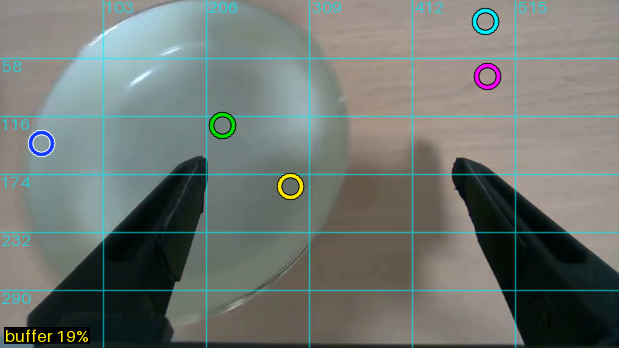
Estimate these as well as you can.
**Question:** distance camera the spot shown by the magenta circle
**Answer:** The camera is 18.0 cm from the spot shown by the magenta circle.

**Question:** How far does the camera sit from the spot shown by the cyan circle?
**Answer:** Estimated at 19.3 cm.

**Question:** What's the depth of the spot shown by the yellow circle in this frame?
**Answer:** Looks like 17.1 cm.

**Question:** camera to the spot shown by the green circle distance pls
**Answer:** The camera is 18.2 cm from the spot shown by the green circle.

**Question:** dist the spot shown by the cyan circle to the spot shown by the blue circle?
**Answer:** I'd say 26.4 cm.

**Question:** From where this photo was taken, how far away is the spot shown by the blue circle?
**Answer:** Roughly 17.0 cm.

